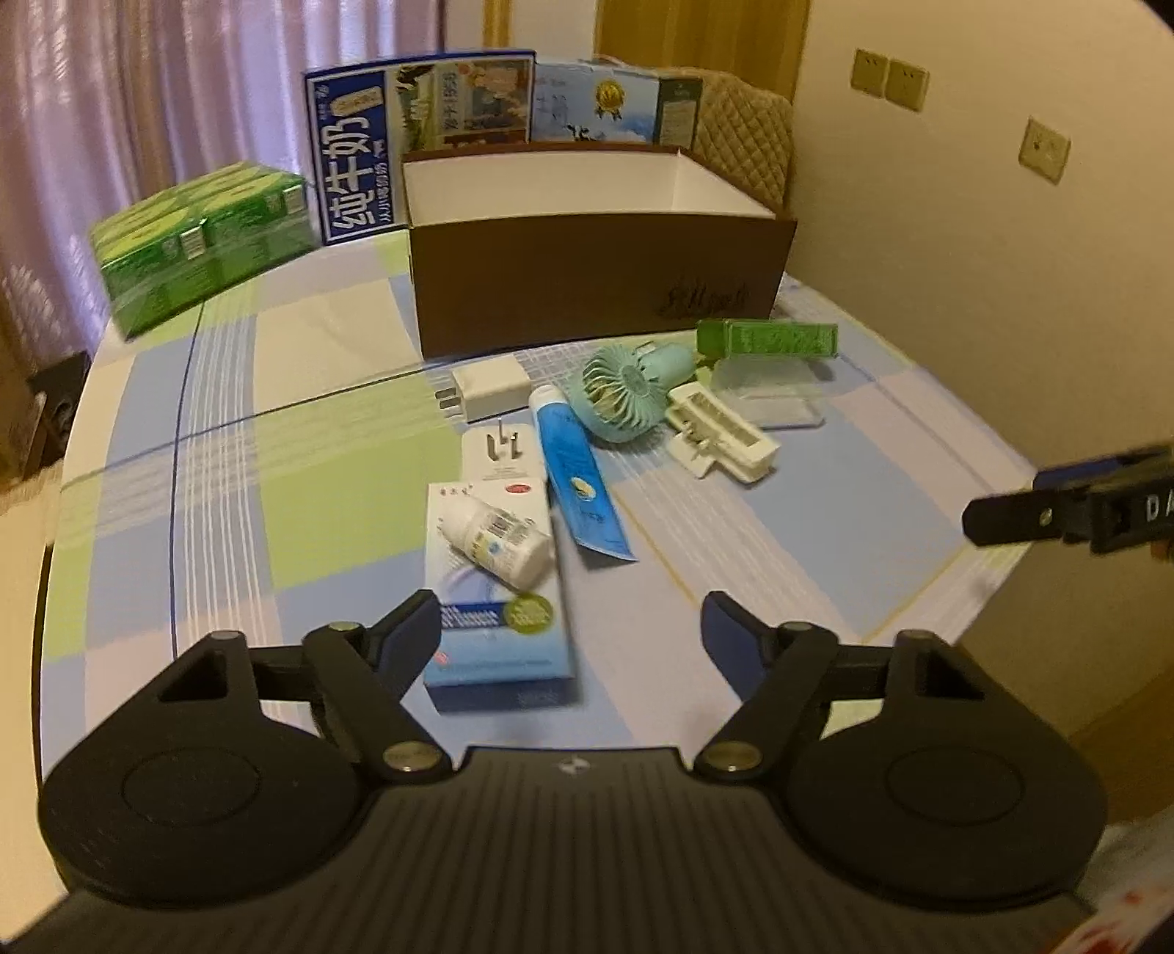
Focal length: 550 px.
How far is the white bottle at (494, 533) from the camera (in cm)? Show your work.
Real size ≈ 2.8 cm
Opposite edges: (474, 563), (510, 512)
Size in the image = sqrt((510 - 474)^2 + (563 - 512)^2) = 62 px
Depth = focal length * real size / size in the image = 550 * 2.8 / 62 = 24.8 cm
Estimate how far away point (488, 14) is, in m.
0.871
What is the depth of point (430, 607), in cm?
12.7
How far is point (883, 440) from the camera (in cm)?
40.3
